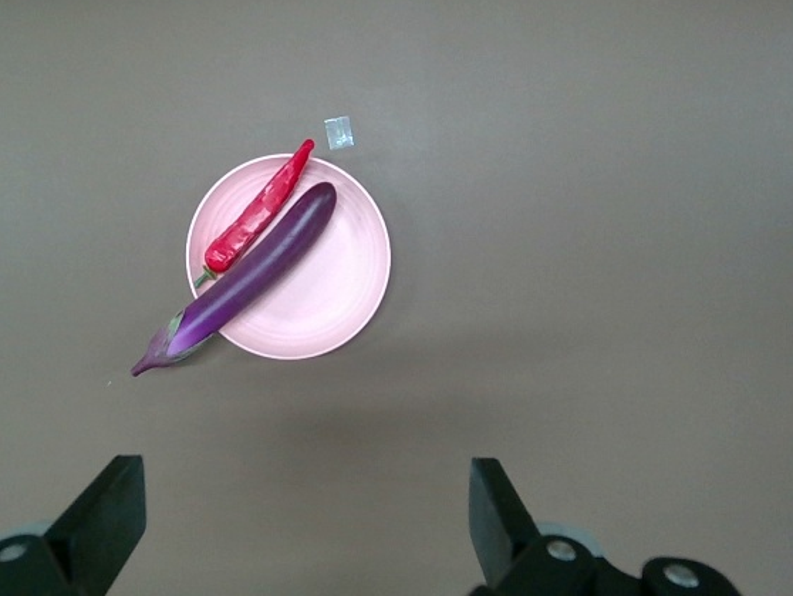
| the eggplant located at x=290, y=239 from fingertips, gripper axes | left by 4 centimetres, up by 5 centimetres, forward by 34 centimetres |
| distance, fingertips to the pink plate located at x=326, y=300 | 38 centimetres |
